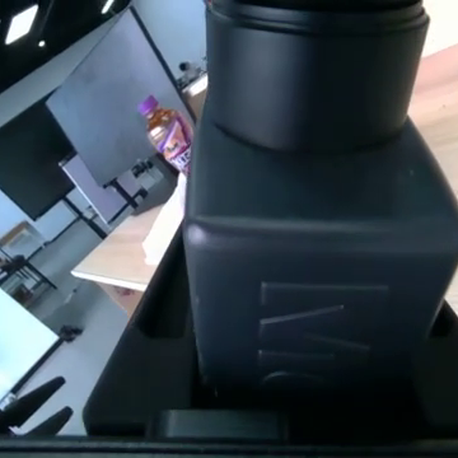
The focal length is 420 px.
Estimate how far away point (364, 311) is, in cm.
6.1
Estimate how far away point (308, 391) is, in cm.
7.3
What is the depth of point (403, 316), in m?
0.061
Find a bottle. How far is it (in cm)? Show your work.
Location: (168, 126)
Edges: (155, 147), (184, 118)
Span in the image = sqrt((184 - 155)^2 + (147 - 118)^2) = 41 px
Actual span ≈ 6.3 cm
Distance = focal length * actual span / span in the image = 420 * 6.3 / 41 = 64.5 cm
